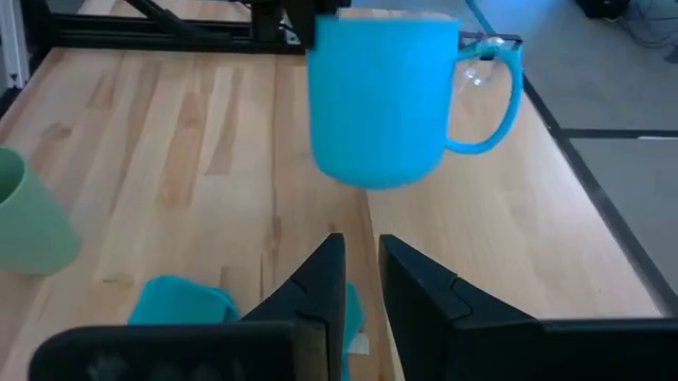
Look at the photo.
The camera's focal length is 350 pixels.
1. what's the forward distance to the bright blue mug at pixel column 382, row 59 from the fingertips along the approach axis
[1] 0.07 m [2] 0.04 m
[1] 0.07 m
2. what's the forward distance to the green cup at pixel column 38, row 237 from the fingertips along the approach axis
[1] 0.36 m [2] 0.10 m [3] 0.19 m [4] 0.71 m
[3] 0.19 m
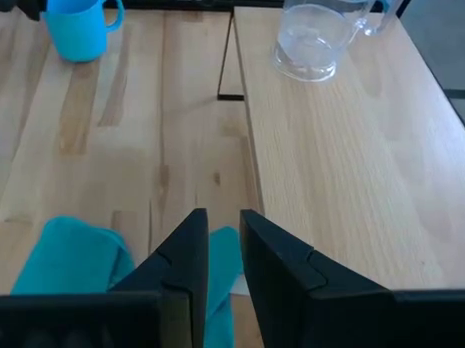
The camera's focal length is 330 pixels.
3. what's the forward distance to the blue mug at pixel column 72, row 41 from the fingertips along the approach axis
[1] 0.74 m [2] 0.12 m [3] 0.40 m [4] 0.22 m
[3] 0.40 m
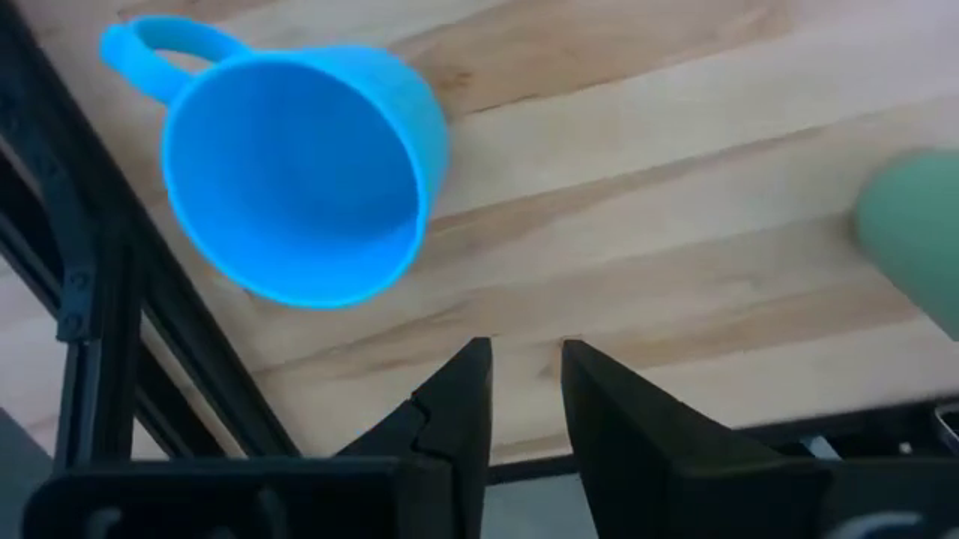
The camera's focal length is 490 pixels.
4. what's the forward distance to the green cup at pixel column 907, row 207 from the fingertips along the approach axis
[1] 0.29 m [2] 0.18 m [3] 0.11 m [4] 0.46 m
[3] 0.11 m
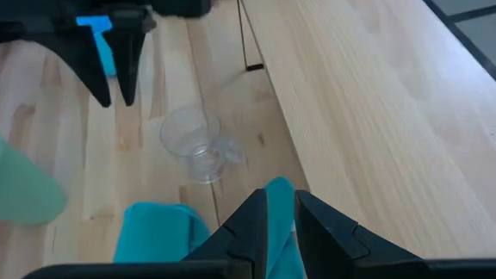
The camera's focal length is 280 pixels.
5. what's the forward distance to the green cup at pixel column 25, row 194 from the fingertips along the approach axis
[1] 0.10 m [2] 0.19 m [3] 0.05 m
[2] 0.19 m
